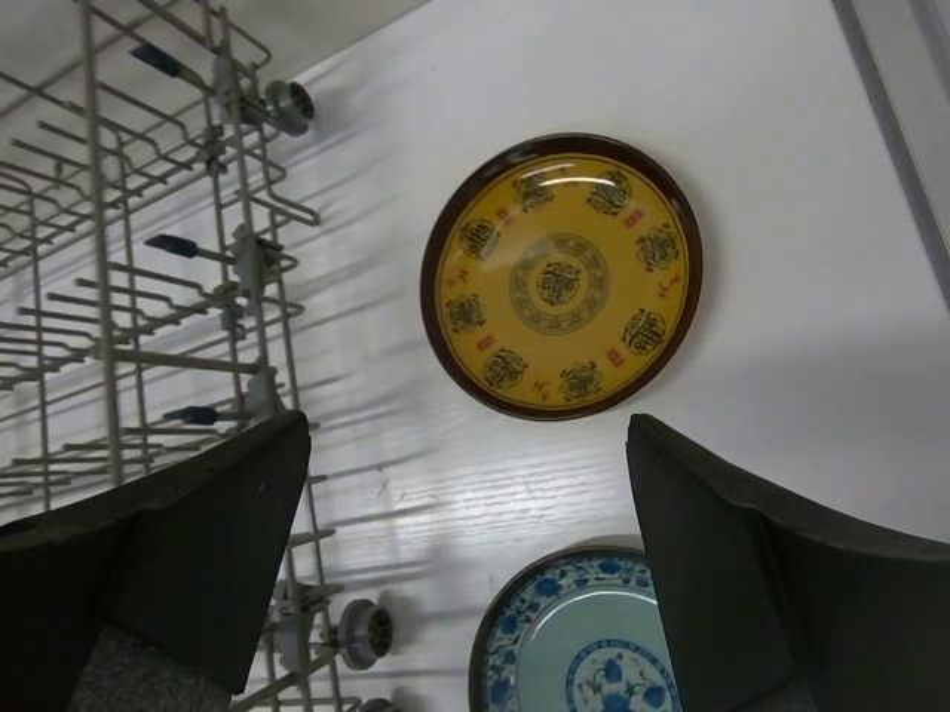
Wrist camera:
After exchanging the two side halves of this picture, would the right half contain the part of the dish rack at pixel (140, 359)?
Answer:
yes
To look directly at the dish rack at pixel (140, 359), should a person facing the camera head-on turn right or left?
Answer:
right
